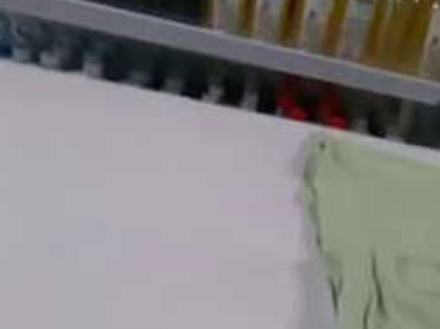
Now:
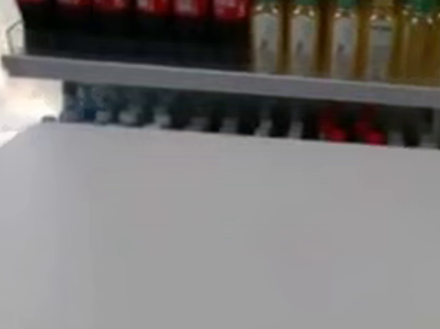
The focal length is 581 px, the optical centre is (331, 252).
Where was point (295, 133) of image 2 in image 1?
[249, 105]
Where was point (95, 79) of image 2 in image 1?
[12, 6]
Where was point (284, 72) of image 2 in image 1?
[244, 33]
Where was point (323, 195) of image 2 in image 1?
[289, 193]
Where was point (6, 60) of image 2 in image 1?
out of view
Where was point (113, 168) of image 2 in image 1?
out of view
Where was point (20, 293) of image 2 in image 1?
out of view
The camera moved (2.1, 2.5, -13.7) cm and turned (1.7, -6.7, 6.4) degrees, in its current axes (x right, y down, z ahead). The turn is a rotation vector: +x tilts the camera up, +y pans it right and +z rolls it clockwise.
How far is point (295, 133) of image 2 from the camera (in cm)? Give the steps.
Same point in image 1: (249, 105)
Lens distortion: small
Without the rotation = (249, 105) rotated by (-1.7, 6.7, -6.4) degrees = (303, 131)
Shift in x = 303 − 295 = 8 px, too small to triangulate
Estimated depth ≈ 123.8 cm
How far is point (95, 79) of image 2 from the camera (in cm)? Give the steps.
Same point in image 1: (12, 6)
Lens distortion: too large to triangulate
Estimated depth ≈ 108.9 cm
